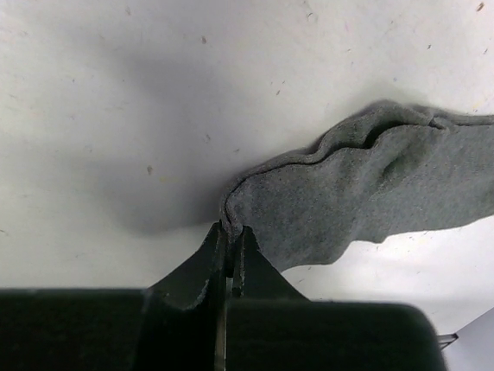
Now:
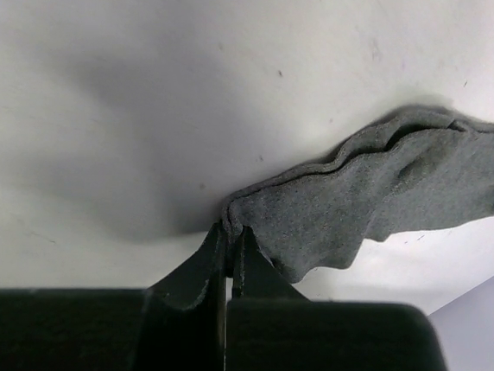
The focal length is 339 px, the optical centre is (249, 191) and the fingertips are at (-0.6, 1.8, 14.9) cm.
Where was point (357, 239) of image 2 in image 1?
[340, 235]
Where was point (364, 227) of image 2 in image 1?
[348, 224]
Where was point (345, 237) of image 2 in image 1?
[328, 231]
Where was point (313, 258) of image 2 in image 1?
[298, 253]
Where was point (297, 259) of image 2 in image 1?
[279, 251]
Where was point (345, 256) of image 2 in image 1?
[328, 251]
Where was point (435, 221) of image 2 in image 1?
[439, 221]
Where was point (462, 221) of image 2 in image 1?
[470, 220]
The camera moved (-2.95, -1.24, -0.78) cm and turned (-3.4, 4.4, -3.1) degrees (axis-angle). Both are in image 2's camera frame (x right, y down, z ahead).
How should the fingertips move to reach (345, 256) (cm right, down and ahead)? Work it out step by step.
Same point in image 1: (328, 251)
Lens distortion: small
Corrected for the turn = (328, 251) rotated by (3.4, -4.4, 3.1) degrees = (298, 233)
Parallax in x = 298 − 345 = -47 px
Pixels from centre = 298 − 249 = 49 px
Depth = (focal length × move right − pixels from centre × move ahead) / parallax = (339 × (-2.95) − 49 × (-0.78)) / (-47) = (-1000.05 − (-38.22)) / (-47) = -961.83 / (-47) = 20.5 cm
Right of the camera = (x − centre x) × depth / focal length = (345 − 249) × 20.5 / 339 = 5.8 cm
Down from the camera = (y − centre y) × depth / focal length = (256 − 191) × 20.5 / 339 = 3.9 cm
From the fingertips = (right, down, depth) − fingertips = (5.8, 3.9, 20.5) − (-0.6, 1.8, 14.9) = (6.4, 2.1, 5.6) cm
Would the fingertips close on that exact spot? no
